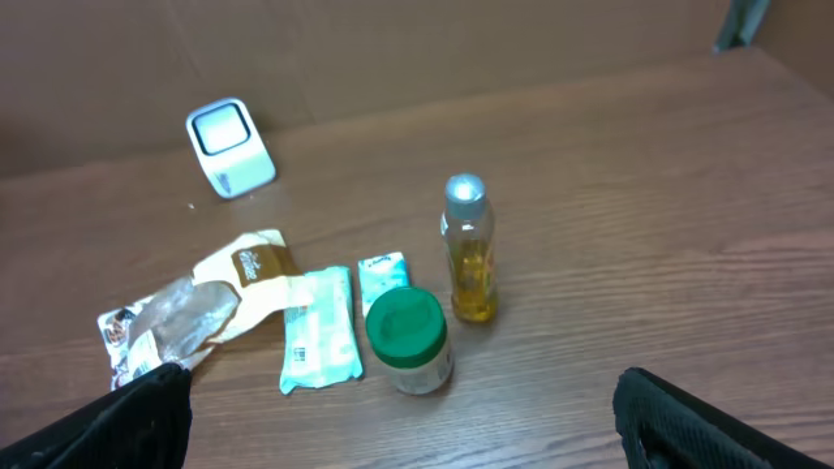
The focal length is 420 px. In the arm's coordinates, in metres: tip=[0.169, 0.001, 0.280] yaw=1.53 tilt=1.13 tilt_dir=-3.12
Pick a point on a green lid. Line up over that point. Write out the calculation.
Green lid: pixel (404, 321)
Spot straight below the gripper: below the picture
Offset right in the picture ≈ -0.039 m
Offset up in the picture ≈ 0.132 m
Picture right, in the arm's axes = (cos(yaw), sin(yaw)) = (cos(1.53), sin(1.53)) = (0.041, 0.999)
Picture up, in the arm's axes = (-sin(yaw), cos(yaw)) = (-0.999, 0.041)
Move = offset right * picture right + offset up * picture up = -0.039 * (0.041, 0.999) + 0.132 * (-0.999, 0.041) = (-0.133, -0.034) m
Target = tip + move = (0.169, 0.001) + (-0.133, -0.034) = (0.036, -0.033) m
Distance to move = sqrt((-0.133)^2 + (-0.034)^2) = 0.137 m
Lined up already (within 0.02 m)? 0.137 >= 0.02, so no
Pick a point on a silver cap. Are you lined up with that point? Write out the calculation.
Silver cap: pixel (464, 186)
Spot straight below the gripper: below the picture
Offset right in the picture ≈ 0.019 m
Offset up in the picture ≈ 0.200 m
Picture right, in the arm's axes = (cos(yaw), sin(yaw)) = (cos(1.53), sin(1.53)) = (0.041, 0.999)
Picture up, in the arm's axes = (-sin(yaw), cos(yaw)) = (-0.999, 0.041)
Move = offset right * picture right + offset up * picture up = 0.019 * (0.041, 0.999) + 0.200 * (-0.999, 0.041) = (-0.199, 0.027) m
Target = tip + move = (0.169, 0.001) + (-0.199, 0.027) = (-0.030, 0.028) m
Distance to move = sqrt((-0.199)^2 + 0.027^2) = 0.201 m
Lined up (within 0.02 m)? 0.201 >= 0.02, so no
